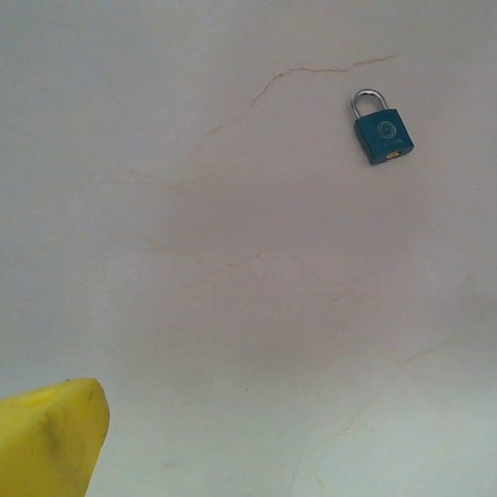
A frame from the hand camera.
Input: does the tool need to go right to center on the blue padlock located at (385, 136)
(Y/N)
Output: Y
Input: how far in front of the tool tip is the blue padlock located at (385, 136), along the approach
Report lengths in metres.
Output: about 0.15 m
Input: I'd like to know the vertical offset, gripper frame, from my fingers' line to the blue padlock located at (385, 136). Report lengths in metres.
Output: up: 0.03 m
